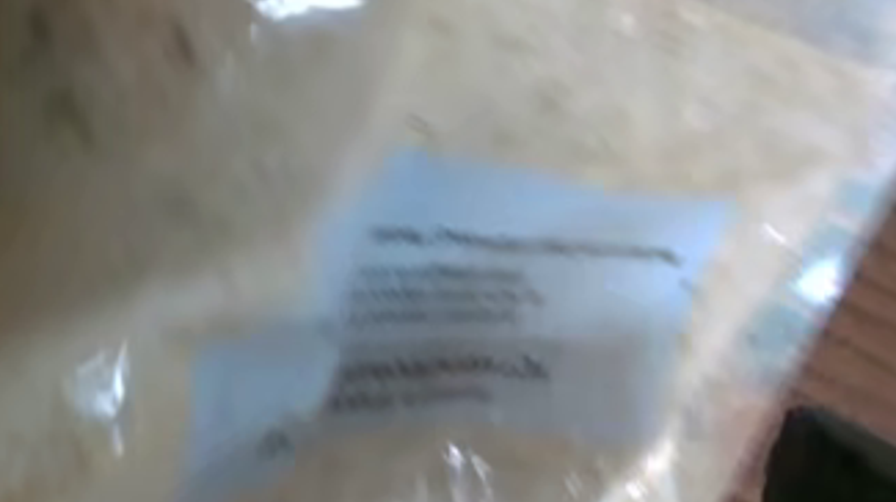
fingertip-to-printed label at pixel (519, 304) distance (meters): 0.083
